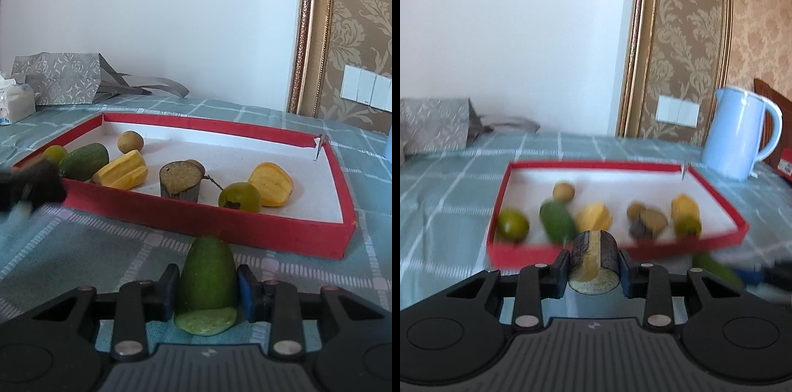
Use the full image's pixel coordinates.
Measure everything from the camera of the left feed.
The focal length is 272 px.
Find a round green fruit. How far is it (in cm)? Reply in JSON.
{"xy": [240, 196], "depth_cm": 20.7}
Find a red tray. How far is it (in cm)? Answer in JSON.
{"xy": [252, 228], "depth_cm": 18.9}
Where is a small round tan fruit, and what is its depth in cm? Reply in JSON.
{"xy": [131, 142], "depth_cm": 30.2}
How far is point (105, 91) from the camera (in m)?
0.552
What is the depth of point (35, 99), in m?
0.516
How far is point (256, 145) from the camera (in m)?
0.343
